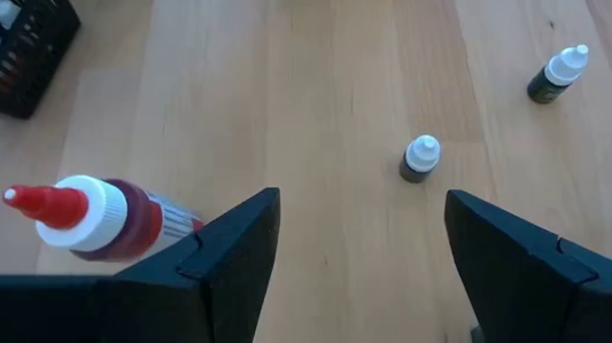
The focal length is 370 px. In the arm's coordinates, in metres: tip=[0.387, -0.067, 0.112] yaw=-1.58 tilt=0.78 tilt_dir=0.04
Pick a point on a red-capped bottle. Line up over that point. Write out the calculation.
Red-capped bottle: at (83, 216)
Where the gripper would land: (353, 256)
Error right in the image: about -0.101 m
Error up in the image: about 0.002 m
Image right, in the arm's axes = (cos(yaw), sin(yaw)) = (cos(-1.58), sin(-1.58)) = (-0.009, -1.000)
Image up, in the arm's axes = (-sin(yaw), cos(yaw)) = (1.000, -0.009)
Move = error right * image right + error up * image up = -0.101 * (-0.009, -1.000) + 0.002 * (1.000, -0.009) = (0.003, 0.101) m
New position = tip + move = (0.387, -0.067) + (0.003, 0.101) = (0.390, 0.034) m
Distance to move = sqrt(0.003^2 + 0.101^2) = 0.101 m
Lined up already (within 0.02 m)? 0.101 >= 0.02, so no
